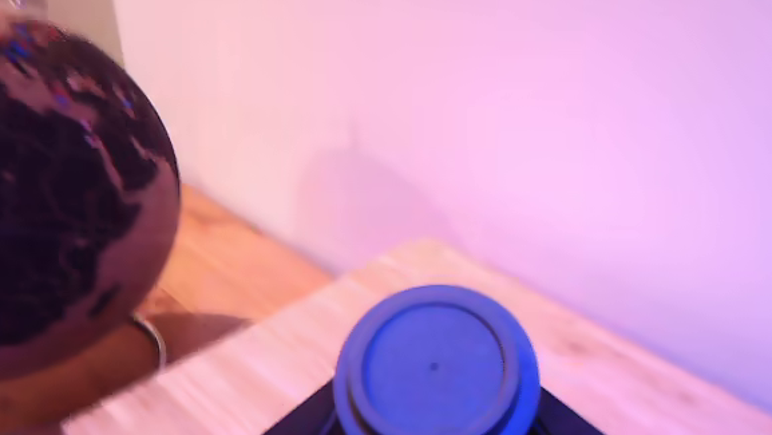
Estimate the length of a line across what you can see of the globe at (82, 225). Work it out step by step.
Physical span ≈ 20.1 cm
Opposite edges: (82, 38), (82, 350)
Span in the image = 350 - 38 = 312 px
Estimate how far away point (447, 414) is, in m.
0.099
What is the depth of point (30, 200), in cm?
33.5
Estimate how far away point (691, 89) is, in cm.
36.4
